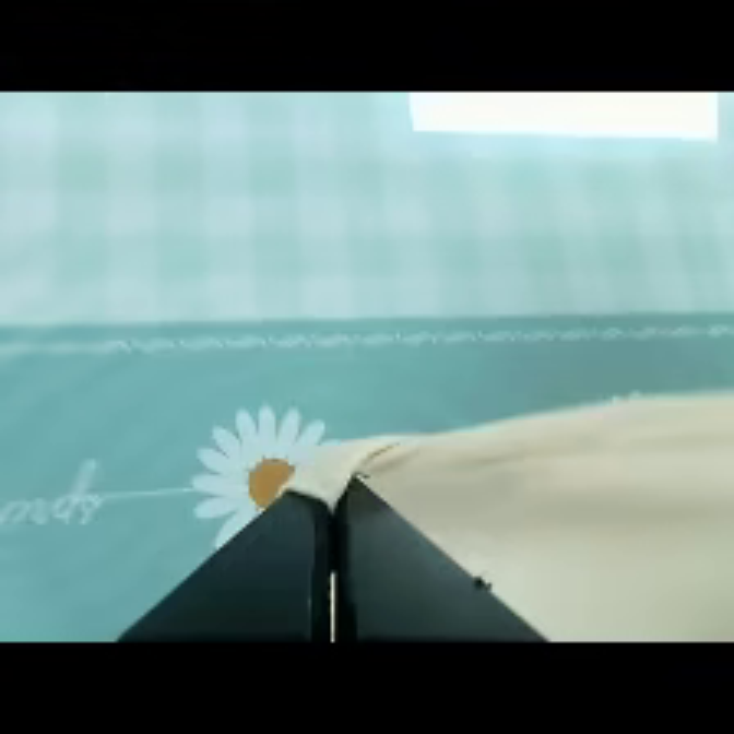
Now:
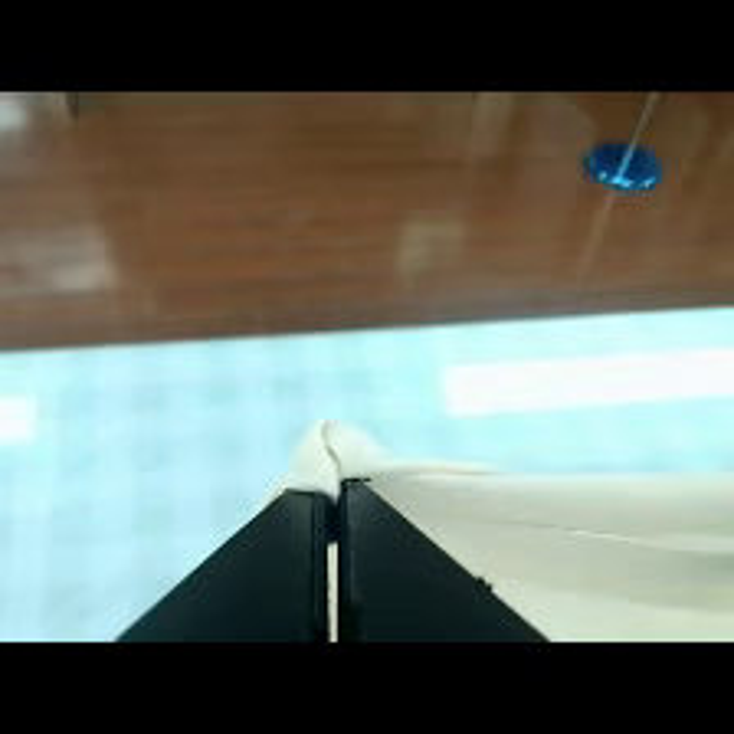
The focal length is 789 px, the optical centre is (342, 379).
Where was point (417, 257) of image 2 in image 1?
out of view
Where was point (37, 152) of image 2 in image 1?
out of view
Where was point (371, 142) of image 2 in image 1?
out of view
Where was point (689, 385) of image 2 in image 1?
out of view
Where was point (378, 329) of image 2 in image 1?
out of view
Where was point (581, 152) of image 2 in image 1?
out of view
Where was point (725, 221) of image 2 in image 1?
out of view
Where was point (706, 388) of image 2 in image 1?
out of view
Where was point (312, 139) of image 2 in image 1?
out of view
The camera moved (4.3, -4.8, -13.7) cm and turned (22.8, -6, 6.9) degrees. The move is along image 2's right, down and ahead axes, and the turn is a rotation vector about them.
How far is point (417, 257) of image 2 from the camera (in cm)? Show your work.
Match in image 1: out of view, so can't triangulate
Depth: about 103.3 cm
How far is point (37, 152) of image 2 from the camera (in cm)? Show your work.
Match in image 1: out of view, so can't triangulate
Depth: about 113.0 cm
